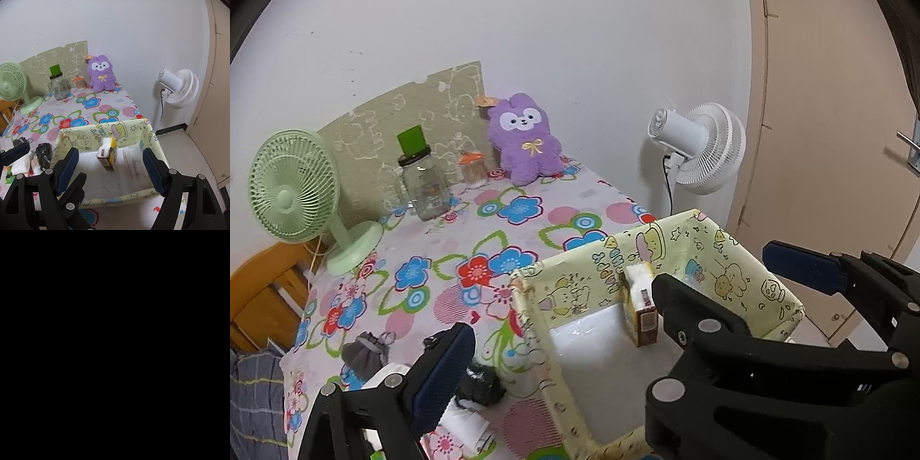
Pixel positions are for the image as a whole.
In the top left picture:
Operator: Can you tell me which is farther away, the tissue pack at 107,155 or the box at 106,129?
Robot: box
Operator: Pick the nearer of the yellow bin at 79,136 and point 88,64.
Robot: yellow bin at 79,136
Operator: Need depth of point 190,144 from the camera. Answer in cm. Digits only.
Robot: 105.8
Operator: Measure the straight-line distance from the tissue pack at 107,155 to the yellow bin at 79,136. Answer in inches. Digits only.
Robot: 3.2
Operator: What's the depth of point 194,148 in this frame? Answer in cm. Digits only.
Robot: 101.1
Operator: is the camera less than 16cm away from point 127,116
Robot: Nope
